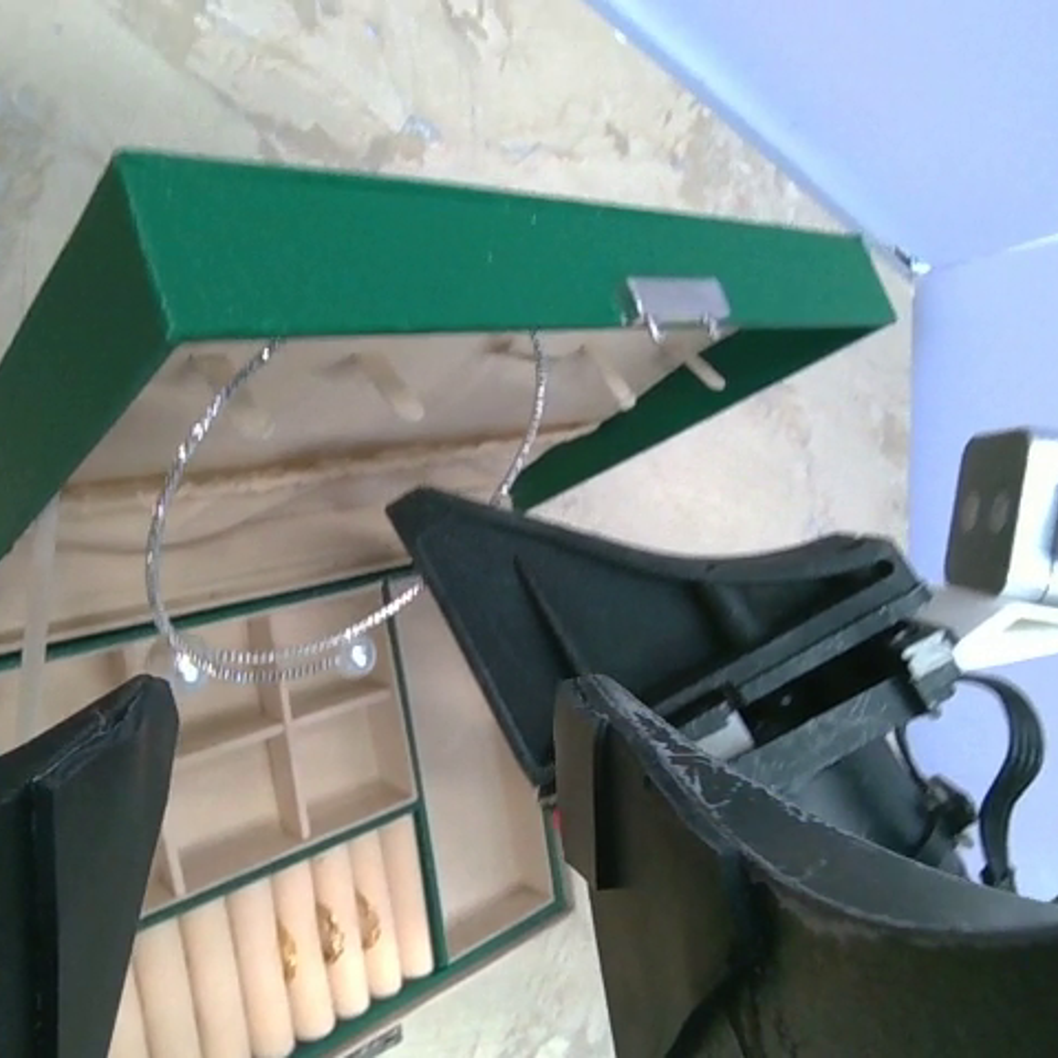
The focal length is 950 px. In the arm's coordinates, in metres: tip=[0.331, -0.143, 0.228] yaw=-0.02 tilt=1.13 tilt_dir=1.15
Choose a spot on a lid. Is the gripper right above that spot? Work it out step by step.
Lid: at (402, 276)
Spot straight below the gripper: (32, 689)
Error right in the picture ≈ -0.001 m
Error up in the picture ≈ 0.067 m
Picture right, in the arm's axes = (cos(yaw), sin(yaw)) = (cos(-0.02), sin(-0.02)) = (1.000, -0.020)
Picture up, in the arm's axes = (-sin(yaw), cos(yaw)) = (0.020, 1.000)
Move = error right × picture right + error up × picture up = -0.001 × (1.000, -0.020) + 0.067 × (0.020, 1.000) = (0.000, 0.067) m
Goal = tip + move = (0.331, -0.143) + (0.000, 0.067) = (0.331, -0.076) m
Distance to move = √(0.000² + 0.067²) = 0.067 m
Lined up (within 0.02 m)? 0.067 ≥ 0.02, so no
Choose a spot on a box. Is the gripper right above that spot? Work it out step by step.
Box: at (355, 871)
Spot straight below the gripper: (32, 689)
Error right in the picture ≈ 0.119 m
Error up in the picture ≈ -0.065 m
Picture right, in the arm's axes = (cos(yaw), sin(yaw)) = (cos(-0.02), sin(-0.02)) = (1.000, -0.020)
Picture up, in the arm's axes = (-sin(yaw), cos(yaw)) = (0.020, 1.000)
Move = error right × picture right + error up × picture up = 0.119 × (1.000, -0.020) + (-0.065) × (0.020, 1.000) = (0.118, -0.067) m
Goal = tip + move = (0.331, -0.143) + (0.118, -0.067) = (0.449, -0.210) m
Distance to move = √(0.118² + (-0.067)²) = 0.136 m
Lined up (within 0.02 m)? 0.136 ≥ 0.02, so no
